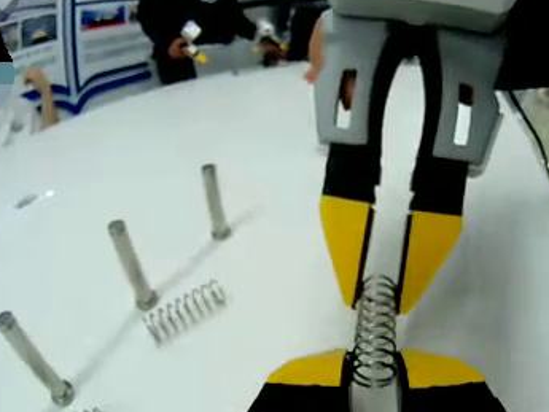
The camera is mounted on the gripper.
[request] Give me the depth of the spot at (x=381, y=194).
A) 29.8cm B) 57.2cm
[reply] A
[request] Give me the depth of the spot at (x=430, y=233).
A) 11.9cm B) 7.3cm
[reply] A
[request] Give me the depth of the spot at (x=309, y=379).
A) 18.5cm B) 8.6cm C) 39.9cm
[reply] B
[request] Give me the depth of the spot at (x=314, y=344).
A) 34.3cm B) 16.5cm C) 71.2cm D) 8.0cm
[reply] B
[request] Give me the depth of the spot at (x=258, y=352).
A) 6.7cm B) 10.5cm C) 16.5cm D) 26.1cm
[reply] C
[request] Give me the depth of the spot at (x=333, y=46).
A) 13.1cm B) 6.6cm
[reply] A
[request] Would you say the spot at (x=487, y=373) lies more than 7.8cm from where the camera is?
A) Yes B) No
[reply] A
[request] How far is the spot at (x=430, y=233) located from the spot at (x=333, y=46)?
A) 37.2cm B) 8.8cm C) 18.1cm
[reply] B
